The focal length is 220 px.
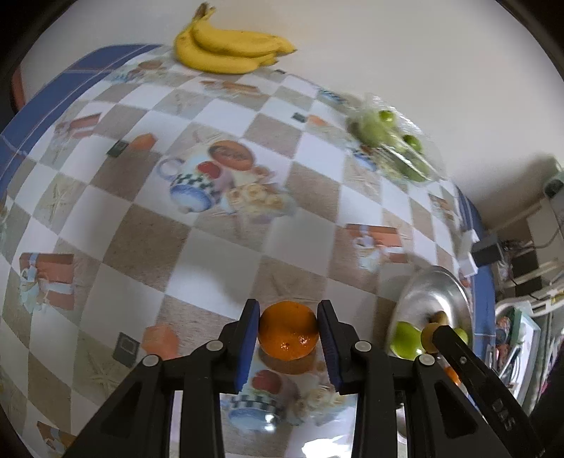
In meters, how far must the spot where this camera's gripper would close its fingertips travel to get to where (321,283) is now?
0.080

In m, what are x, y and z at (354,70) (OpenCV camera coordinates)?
(0.135, -0.349, 0.305)

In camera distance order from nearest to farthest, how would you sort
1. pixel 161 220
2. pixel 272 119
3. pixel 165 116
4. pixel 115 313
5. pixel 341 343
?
pixel 341 343 < pixel 115 313 < pixel 161 220 < pixel 165 116 < pixel 272 119

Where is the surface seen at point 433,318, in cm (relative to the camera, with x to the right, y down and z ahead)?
(20.3, 9.8, 23.7)

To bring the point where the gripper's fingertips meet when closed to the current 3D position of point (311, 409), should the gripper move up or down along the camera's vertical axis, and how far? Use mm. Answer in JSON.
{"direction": "down", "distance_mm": 111}

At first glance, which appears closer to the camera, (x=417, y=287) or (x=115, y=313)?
(x=115, y=313)

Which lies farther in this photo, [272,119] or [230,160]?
[272,119]

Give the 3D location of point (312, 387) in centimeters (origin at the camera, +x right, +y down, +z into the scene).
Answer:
(2.4, 12.5, 16.4)

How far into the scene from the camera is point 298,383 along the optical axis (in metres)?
0.161

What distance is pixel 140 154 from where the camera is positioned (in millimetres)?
176

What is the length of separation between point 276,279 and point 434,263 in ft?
0.863

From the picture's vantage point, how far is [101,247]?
0.138 metres

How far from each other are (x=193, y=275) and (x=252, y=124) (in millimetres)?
198

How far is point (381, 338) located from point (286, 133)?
27.3cm

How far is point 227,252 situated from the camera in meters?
0.181

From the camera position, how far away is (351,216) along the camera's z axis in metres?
0.244

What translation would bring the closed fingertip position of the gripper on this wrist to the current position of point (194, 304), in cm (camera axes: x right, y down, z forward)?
(-7.2, 1.0, 2.6)

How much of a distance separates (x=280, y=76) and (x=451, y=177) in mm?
490

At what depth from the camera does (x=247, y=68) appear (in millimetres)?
266

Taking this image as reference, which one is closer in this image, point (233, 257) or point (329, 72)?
point (233, 257)

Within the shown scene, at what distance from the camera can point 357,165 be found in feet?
0.932

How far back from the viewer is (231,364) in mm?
66

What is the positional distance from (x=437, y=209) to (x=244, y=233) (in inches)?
14.63

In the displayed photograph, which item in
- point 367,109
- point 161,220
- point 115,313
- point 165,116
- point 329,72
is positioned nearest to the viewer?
point 115,313

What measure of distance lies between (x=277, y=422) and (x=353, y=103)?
53.3 cm

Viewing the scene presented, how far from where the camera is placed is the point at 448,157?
15.41 inches

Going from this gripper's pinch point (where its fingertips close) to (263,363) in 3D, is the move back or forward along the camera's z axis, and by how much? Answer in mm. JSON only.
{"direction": "forward", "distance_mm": 28}
